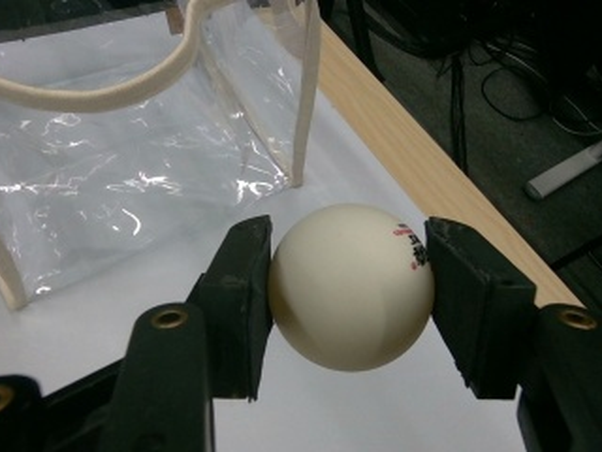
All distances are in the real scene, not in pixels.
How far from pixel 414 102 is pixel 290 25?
1.28m

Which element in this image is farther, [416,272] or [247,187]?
[247,187]

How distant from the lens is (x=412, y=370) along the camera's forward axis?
31.4 centimetres

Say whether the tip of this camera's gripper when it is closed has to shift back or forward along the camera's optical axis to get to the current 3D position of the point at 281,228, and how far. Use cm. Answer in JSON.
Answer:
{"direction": "forward", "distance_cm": 24.5}

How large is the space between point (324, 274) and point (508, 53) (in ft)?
6.16

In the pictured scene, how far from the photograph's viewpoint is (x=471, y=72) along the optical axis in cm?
153.6

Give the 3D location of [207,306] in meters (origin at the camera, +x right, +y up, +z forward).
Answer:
(-0.017, -0.015, 0.075)

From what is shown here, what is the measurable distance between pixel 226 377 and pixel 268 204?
29.3 cm

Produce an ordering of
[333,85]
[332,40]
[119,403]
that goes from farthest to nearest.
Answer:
[332,40] → [333,85] → [119,403]

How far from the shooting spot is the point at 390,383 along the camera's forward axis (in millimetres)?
307

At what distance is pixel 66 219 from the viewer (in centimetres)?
33.0

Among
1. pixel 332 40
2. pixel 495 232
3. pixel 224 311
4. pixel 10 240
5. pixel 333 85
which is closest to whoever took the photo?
pixel 224 311

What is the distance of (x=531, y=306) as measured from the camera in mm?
72

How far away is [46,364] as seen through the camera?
27.7cm

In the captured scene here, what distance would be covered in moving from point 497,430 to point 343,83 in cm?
38.7

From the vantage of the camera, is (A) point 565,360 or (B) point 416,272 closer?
(A) point 565,360

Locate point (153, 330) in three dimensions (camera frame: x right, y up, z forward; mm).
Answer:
(-24, -17, 68)

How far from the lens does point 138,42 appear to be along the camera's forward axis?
0.44 m

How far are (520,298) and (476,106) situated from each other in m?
1.57

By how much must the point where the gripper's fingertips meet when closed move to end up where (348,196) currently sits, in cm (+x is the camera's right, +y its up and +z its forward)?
(3.3, 3.6, 27.3)

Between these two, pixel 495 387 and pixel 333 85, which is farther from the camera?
pixel 333 85

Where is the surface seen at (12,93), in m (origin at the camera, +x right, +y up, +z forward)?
(-0.096, 0.044, 0.138)

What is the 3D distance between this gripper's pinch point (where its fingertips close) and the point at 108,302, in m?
0.25

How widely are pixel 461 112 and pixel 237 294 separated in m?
1.53

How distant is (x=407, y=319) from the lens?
8.8 cm

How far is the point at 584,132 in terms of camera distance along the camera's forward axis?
1445mm

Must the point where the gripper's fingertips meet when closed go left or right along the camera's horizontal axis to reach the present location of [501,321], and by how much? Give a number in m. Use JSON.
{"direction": "right", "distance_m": 0.024}
